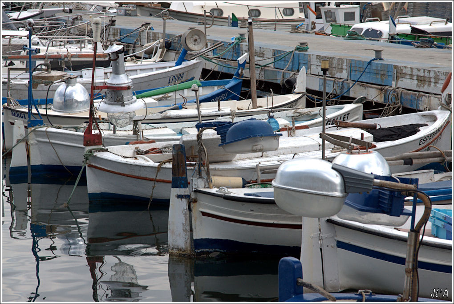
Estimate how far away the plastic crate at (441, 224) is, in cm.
1007.0
